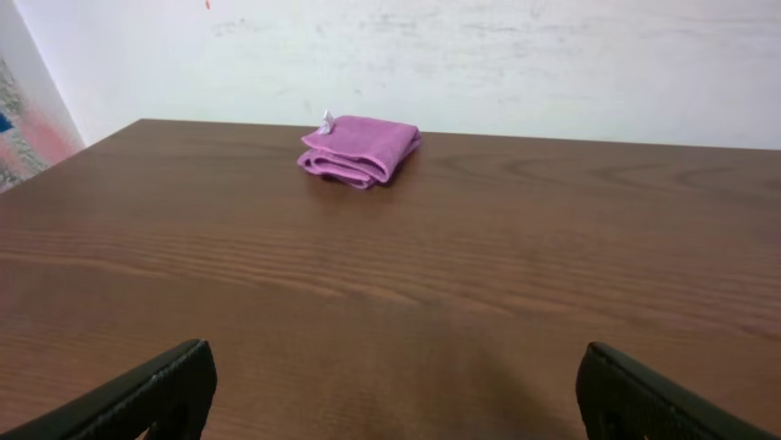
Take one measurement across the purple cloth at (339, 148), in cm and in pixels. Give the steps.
Real size ~ 12.1 cm
Endpoints: (303, 142), (403, 159)
Size in pixels = sqrt((403 - 303)**2 + (159 - 142)**2) = 101 px
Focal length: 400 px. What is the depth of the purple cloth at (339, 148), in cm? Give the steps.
Distance = focal length * real size / size in pixels = 400 * 12.1 / 101 = 47.9 cm
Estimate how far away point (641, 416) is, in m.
0.072
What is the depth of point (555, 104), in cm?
58.4
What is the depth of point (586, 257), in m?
0.366
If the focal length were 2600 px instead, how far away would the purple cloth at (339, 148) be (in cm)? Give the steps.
Distance = focal length * real size / size in pixels = 2600 * 12.1 / 101 = 311.5 cm
